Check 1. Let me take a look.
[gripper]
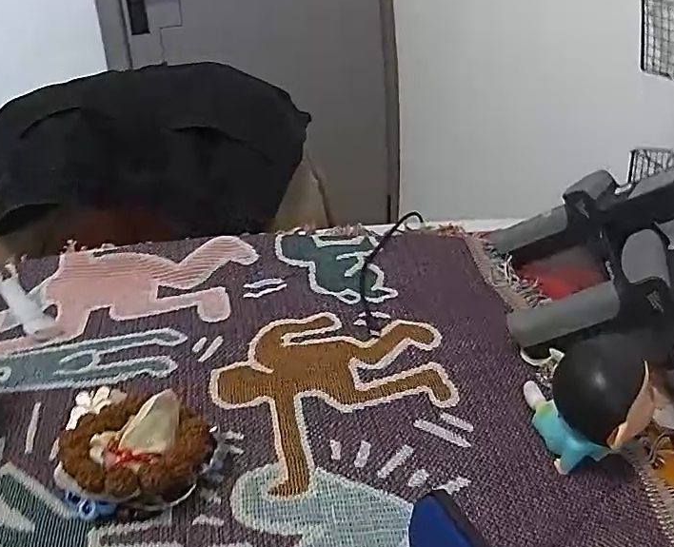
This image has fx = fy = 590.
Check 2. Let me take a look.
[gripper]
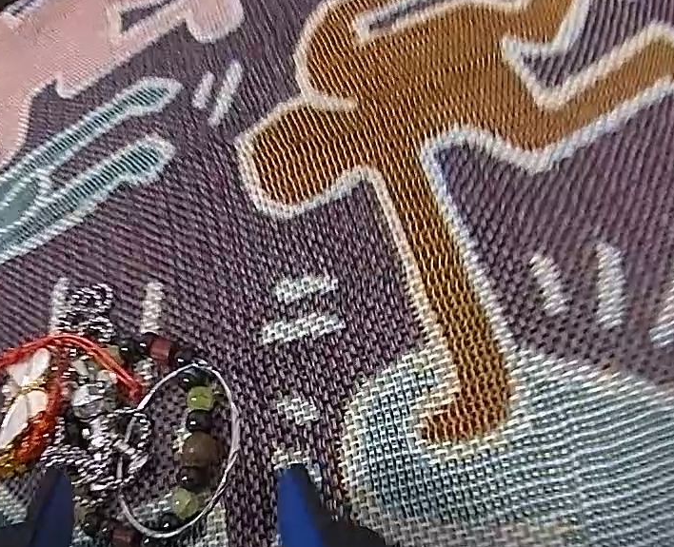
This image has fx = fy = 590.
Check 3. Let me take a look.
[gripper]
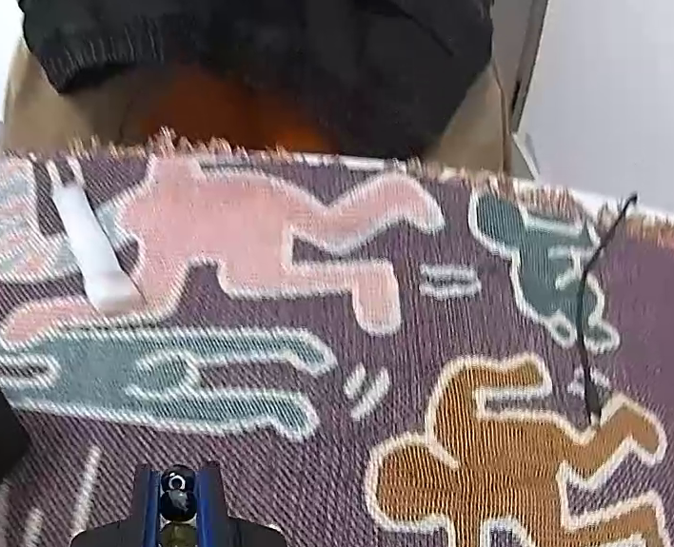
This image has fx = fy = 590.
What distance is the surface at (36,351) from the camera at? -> Roughly 29.4 centimetres from the viewpoint.
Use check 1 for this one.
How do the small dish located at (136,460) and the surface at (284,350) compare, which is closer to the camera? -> The small dish located at (136,460) is closer to the camera.
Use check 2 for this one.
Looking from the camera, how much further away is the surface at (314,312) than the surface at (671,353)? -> The gap is 3.6 centimetres.
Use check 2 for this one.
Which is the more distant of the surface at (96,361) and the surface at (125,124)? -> The surface at (125,124).
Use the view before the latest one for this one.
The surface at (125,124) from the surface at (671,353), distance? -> About 22.5 centimetres.
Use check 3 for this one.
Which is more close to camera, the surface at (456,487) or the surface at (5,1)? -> The surface at (456,487) is closest.
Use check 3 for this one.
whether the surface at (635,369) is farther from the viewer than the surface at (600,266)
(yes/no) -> no
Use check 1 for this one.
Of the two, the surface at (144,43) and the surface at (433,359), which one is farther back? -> The surface at (144,43) is the farther one.
